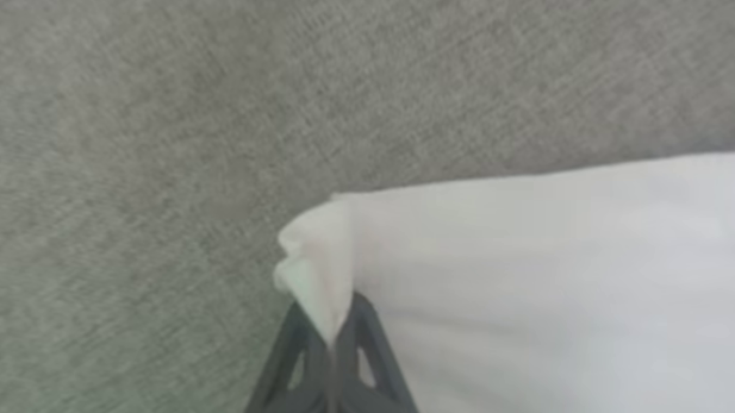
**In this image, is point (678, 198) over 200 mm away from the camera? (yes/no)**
No

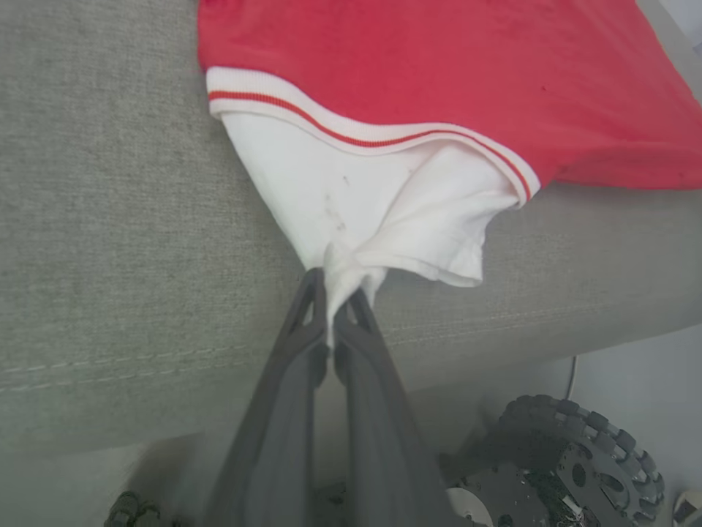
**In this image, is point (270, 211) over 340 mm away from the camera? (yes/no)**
No

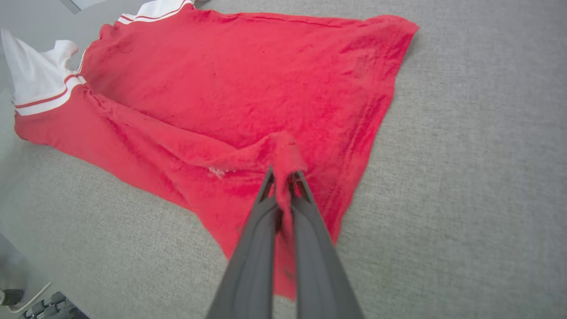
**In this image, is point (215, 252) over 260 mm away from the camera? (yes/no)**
No

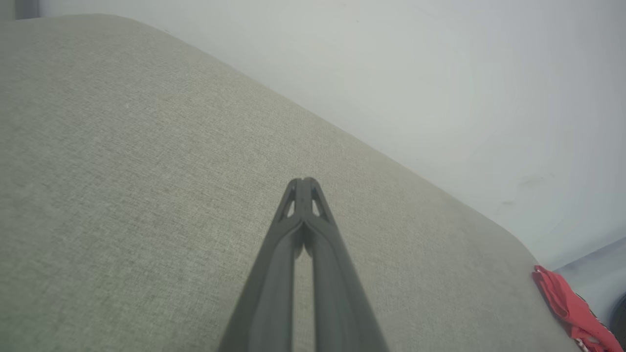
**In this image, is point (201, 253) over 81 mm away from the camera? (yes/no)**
Yes

